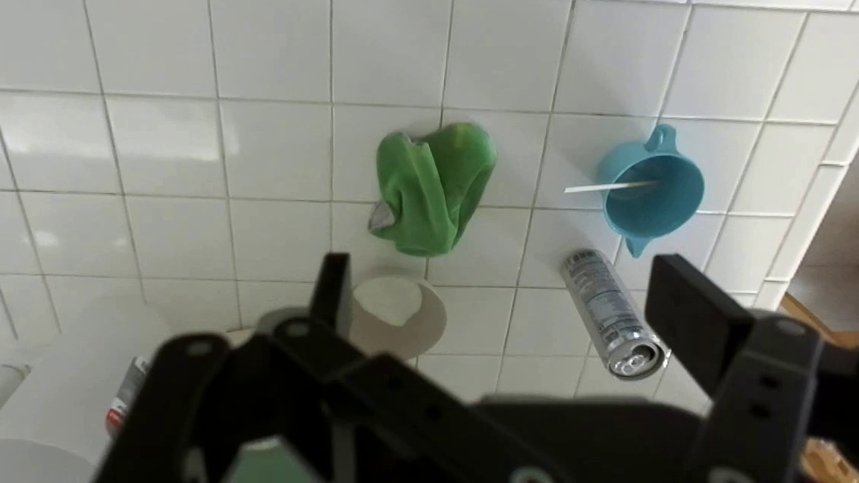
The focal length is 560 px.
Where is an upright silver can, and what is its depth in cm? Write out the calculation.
Location: (611, 312)
Edges: (568, 255), (648, 376)
Size in the image = √((648 - 568)² + (376 - 255)²) = 145 px
Actual size ≈ 15.5 cm
Distance = focal length × actual size / size in the image = 560 × 15.5 / 145 = 59.9 cm
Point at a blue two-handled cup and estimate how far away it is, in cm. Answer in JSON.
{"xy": [650, 199], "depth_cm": 59.6}
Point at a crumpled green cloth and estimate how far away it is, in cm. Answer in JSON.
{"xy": [432, 192], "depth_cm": 56.7}
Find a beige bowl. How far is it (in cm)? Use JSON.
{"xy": [407, 327], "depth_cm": 67.3}
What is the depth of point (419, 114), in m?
0.561
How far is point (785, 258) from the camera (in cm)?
66.3
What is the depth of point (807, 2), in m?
0.516
